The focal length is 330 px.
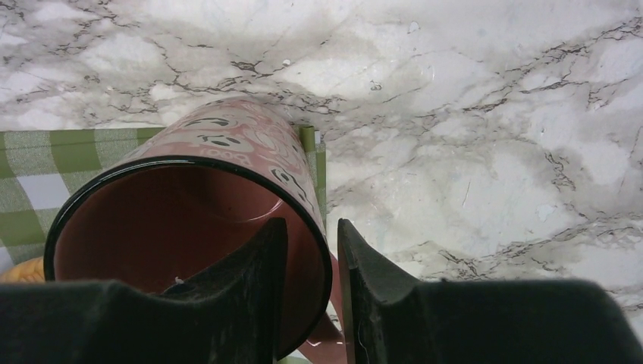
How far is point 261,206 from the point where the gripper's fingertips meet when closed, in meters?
0.07

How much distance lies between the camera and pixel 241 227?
210mm

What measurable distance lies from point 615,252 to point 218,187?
1.048 feet

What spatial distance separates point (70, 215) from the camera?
0.10 meters

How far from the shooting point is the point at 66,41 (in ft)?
0.60

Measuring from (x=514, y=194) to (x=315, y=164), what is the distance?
0.15m

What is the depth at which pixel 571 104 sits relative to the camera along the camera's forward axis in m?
0.22

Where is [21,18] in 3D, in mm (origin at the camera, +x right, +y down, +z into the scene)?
(-162, -89, 176)

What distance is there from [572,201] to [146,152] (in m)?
0.29

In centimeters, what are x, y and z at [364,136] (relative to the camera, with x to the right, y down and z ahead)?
(2.7, -3.1, 21.7)

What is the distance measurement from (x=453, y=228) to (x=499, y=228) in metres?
0.04

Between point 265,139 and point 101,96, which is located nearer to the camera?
point 265,139

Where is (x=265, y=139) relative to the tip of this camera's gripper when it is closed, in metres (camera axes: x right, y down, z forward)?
(-0.018, -0.037, -0.013)

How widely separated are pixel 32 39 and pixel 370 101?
195 mm

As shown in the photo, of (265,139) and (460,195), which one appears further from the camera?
(460,195)

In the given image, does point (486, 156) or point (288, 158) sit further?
point (486, 156)

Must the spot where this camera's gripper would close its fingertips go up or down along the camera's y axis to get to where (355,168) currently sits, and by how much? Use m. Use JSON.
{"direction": "up", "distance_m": 0.029}

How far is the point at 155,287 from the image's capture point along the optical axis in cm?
14.0

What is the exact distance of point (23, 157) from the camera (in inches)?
7.69

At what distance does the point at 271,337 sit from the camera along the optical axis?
102mm

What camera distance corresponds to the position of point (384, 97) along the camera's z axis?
210 millimetres

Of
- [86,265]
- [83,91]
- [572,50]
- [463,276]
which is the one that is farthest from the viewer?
[463,276]

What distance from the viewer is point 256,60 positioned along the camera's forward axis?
196mm

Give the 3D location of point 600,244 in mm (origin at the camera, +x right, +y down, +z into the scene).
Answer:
(228, 50, 266)

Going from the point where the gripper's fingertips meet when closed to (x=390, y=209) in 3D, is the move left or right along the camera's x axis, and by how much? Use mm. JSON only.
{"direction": "right", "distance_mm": 53}

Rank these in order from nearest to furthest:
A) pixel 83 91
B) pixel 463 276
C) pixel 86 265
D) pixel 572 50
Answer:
1. pixel 86 265
2. pixel 83 91
3. pixel 572 50
4. pixel 463 276

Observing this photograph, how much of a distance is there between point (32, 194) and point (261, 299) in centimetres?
20.5
